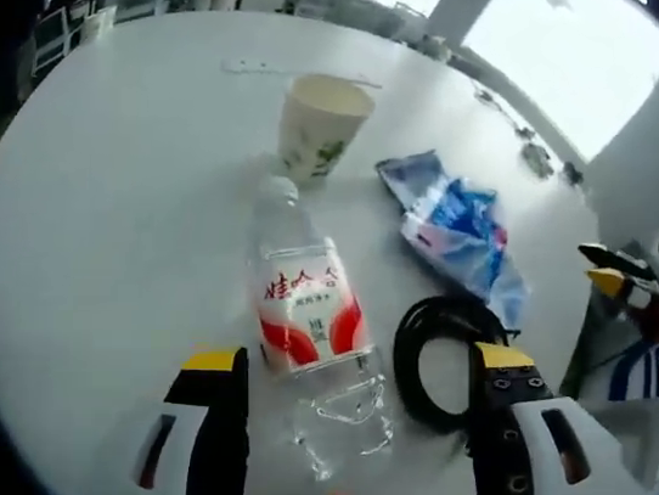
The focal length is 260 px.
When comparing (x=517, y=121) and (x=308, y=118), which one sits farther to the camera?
(x=517, y=121)

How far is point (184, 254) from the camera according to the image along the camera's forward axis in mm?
155

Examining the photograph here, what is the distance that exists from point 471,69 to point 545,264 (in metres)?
2.331

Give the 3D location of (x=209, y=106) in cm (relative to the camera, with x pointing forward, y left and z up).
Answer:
(23.9, 14.0, 15.7)

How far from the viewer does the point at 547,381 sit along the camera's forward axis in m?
0.191

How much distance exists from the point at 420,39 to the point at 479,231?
236.4 centimetres

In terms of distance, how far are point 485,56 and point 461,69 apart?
459 mm

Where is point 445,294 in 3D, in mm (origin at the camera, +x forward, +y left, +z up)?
(206, -100, -42)

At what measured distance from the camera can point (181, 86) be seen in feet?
0.806

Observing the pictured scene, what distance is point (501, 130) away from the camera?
0.641 m

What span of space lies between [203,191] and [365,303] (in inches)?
5.93

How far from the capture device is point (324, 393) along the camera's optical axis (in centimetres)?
13.9

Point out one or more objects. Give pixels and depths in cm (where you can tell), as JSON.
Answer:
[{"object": "paper cup", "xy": [321, 127], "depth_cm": 16.1}, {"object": "flat white strip", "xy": [272, 68], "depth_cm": 33.1}, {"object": "clear plastic water bottle", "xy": [305, 315]}, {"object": "white table", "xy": [119, 184]}, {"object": "coiled black cable", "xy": [437, 354]}]

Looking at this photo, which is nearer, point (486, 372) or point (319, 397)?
point (486, 372)

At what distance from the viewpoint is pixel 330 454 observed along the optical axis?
0.118 metres

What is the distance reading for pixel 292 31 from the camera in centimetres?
50.3

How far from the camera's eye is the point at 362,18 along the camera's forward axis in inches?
42.36

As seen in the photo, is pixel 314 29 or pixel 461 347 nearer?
pixel 461 347
